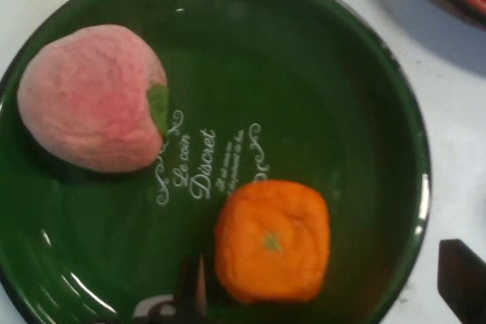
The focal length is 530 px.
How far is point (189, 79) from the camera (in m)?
0.300
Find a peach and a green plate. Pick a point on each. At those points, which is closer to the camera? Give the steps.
Peach: pixel (93, 104), depth ≈ 24.0 cm
Green plate: pixel (299, 95), depth ≈ 29.5 cm
Comparison: 24.0 < 29.5
Closer to the camera: peach
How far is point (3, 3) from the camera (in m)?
0.311
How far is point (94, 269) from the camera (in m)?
0.282
